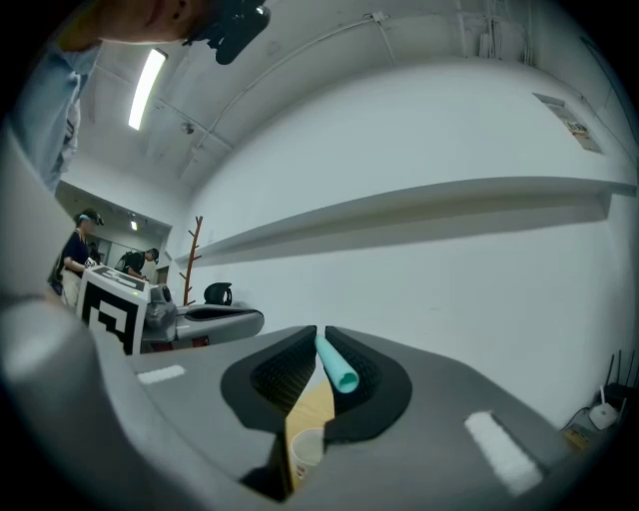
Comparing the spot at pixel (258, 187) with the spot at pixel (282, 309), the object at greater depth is the spot at pixel (258, 187).
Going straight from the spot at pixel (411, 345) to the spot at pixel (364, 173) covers 69.4 cm.
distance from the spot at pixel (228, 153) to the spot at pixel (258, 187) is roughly 178.6 cm
